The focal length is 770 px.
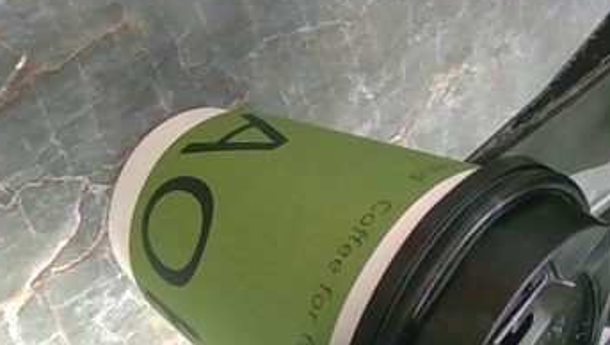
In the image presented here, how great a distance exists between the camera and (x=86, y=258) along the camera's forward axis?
0.219 m

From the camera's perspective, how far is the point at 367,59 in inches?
10.90

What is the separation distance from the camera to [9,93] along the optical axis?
0.192 metres

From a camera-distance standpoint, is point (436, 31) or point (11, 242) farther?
point (436, 31)

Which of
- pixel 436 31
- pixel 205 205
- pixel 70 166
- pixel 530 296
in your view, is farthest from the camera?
pixel 436 31

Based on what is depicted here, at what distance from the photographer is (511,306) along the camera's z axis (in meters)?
0.138

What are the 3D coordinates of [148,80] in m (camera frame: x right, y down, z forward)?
(-0.041, -0.024, 0.218)

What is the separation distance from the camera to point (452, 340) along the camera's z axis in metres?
0.135

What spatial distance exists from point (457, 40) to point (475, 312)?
0.195m

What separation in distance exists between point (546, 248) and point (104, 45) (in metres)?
0.123

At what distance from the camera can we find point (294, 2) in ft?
0.808

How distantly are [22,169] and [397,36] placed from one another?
0.142 metres

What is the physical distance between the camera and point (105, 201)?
0.218 metres

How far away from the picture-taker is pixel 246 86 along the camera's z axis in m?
0.242

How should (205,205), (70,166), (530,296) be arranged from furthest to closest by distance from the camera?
(70,166) → (205,205) → (530,296)

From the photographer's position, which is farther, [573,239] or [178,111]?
[178,111]

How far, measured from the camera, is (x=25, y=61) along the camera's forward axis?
0.193 metres

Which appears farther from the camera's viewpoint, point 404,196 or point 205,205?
point 205,205

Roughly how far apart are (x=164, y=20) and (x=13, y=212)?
6.3 cm

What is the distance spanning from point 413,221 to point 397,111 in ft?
0.510

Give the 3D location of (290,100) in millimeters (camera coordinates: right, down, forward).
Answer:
(-4, -23, 257)

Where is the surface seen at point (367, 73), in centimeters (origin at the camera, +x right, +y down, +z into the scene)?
(2.3, -3.5, 28.0)

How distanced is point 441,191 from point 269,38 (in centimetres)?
10.8
